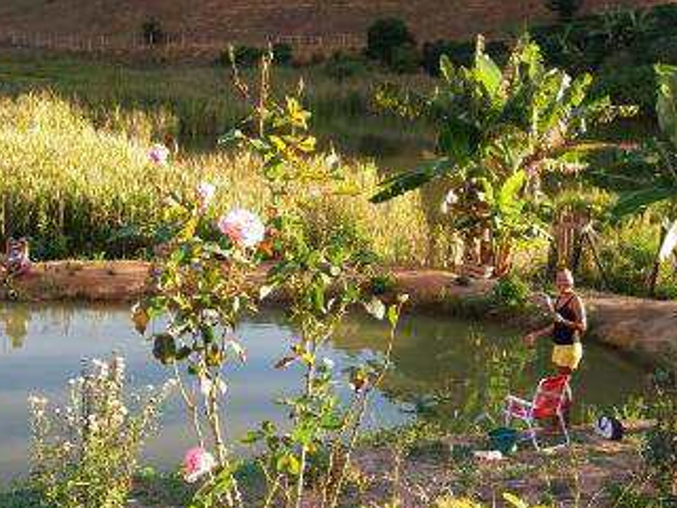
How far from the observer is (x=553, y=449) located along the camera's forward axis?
7.44 m

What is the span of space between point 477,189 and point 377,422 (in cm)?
499

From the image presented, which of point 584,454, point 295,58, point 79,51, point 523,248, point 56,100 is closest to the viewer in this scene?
point 584,454

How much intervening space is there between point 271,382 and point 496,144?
4.16 m

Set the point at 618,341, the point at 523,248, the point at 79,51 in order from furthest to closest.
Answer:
the point at 79,51
the point at 523,248
the point at 618,341

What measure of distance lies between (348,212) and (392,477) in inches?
304

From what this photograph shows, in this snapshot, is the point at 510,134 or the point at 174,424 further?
the point at 510,134

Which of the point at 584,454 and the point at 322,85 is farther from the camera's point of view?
the point at 322,85

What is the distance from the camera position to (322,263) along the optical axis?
3679 mm

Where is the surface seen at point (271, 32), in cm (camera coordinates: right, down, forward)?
(-340, -1126, 5582)

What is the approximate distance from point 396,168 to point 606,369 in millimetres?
12532

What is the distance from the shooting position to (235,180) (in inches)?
598

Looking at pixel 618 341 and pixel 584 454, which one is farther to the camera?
pixel 618 341

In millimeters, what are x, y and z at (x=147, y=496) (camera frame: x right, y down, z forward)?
(-1133, 1435, 6455)

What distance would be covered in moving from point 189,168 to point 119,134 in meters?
4.04

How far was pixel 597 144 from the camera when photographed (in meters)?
11.8

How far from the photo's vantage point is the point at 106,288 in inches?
482

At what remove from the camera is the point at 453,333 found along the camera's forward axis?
11448mm

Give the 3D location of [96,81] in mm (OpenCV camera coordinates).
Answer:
(-7177, -5126, 32027)

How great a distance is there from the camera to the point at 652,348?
34.3 ft

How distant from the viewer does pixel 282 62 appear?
4159 cm

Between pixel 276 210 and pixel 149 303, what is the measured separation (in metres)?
0.62

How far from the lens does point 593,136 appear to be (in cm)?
2642
